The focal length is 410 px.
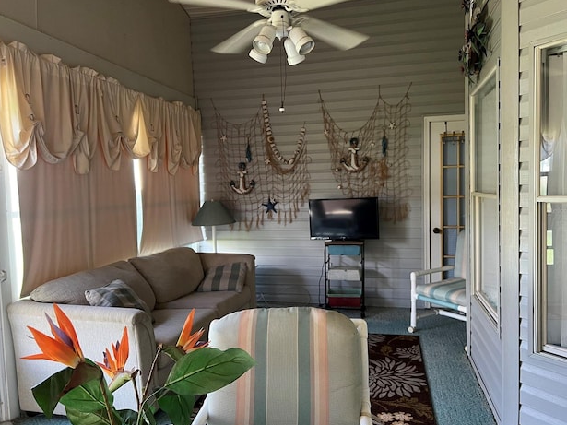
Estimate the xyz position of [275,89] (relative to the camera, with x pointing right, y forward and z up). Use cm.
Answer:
(-10, 503, 149)

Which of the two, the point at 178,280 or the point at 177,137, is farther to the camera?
the point at 177,137

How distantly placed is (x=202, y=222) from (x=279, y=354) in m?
3.47

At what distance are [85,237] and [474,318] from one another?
308cm

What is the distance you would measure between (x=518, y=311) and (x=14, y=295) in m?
3.05

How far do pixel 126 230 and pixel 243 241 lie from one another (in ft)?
5.61

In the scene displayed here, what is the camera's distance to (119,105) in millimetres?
3697

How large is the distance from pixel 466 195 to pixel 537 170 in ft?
4.26

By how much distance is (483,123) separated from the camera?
2859 millimetres

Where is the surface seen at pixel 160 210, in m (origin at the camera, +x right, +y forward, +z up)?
(-1.30, 4.42, 0.02)

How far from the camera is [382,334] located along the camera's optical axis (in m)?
4.03

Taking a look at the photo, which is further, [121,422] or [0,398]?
[0,398]

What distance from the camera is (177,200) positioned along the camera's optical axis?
4.75m

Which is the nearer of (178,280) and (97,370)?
(97,370)

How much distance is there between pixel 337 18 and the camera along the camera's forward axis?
4776 millimetres

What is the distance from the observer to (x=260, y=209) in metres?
5.18

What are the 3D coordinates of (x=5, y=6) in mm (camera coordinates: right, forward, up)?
(-1803, 2702, 1336)

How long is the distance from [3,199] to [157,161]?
66.4 inches

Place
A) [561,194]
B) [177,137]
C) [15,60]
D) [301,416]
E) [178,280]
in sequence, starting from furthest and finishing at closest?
[177,137], [178,280], [15,60], [561,194], [301,416]

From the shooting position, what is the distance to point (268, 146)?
508cm

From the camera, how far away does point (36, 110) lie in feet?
9.19

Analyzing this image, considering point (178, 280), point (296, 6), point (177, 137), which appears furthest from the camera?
point (177, 137)

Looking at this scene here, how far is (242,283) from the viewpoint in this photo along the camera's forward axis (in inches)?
164
